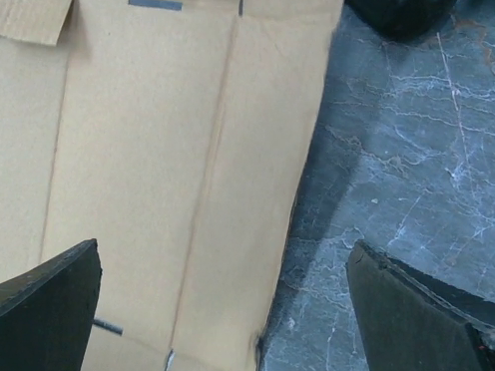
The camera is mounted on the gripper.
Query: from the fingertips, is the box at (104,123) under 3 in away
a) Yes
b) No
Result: b)
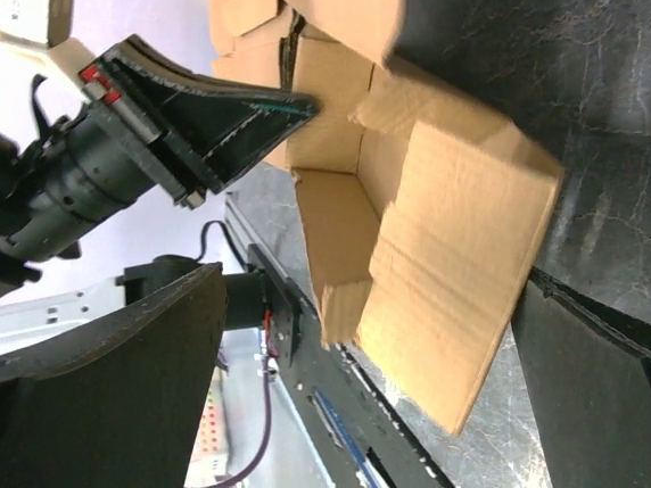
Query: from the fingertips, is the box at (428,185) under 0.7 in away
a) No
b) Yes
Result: a)
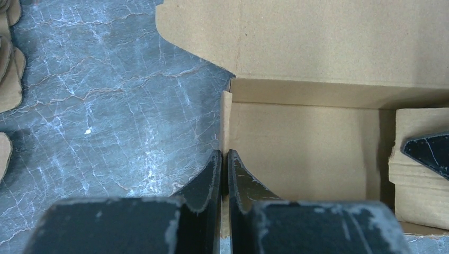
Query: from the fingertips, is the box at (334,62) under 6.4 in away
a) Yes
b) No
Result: a)
